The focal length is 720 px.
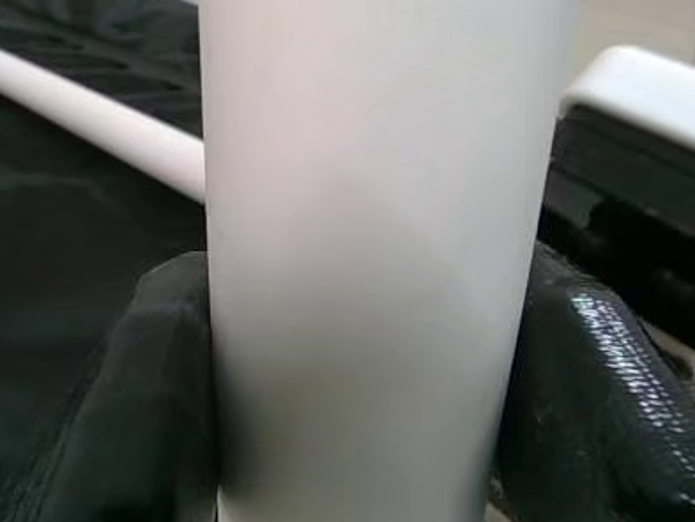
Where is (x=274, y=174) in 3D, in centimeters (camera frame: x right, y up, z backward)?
(-0.7, 0.8, -6.5)

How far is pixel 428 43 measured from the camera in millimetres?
60

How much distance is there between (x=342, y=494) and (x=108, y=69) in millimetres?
581

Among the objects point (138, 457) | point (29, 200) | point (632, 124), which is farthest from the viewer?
point (29, 200)

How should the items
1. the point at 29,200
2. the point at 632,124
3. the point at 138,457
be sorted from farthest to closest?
the point at 29,200, the point at 632,124, the point at 138,457

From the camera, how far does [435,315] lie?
0.068 meters

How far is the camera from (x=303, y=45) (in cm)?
6.1

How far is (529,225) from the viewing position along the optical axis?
7.1cm

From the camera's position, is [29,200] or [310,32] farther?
[29,200]

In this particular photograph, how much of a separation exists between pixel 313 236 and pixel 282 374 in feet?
0.049

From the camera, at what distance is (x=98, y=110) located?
47.9 cm

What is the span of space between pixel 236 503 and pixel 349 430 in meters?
0.020

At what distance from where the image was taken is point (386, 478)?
7.5cm

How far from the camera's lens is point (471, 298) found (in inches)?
2.71

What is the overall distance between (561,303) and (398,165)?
24 millimetres

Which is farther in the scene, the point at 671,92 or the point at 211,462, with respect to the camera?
the point at 671,92

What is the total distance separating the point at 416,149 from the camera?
0.062 metres

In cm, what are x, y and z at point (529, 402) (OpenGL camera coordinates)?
(1.8, -1.4, -7.5)

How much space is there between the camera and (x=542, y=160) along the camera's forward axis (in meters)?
0.070

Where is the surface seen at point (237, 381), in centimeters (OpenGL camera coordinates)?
(-1.1, -1.2, -7.5)

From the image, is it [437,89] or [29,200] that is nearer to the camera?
[437,89]
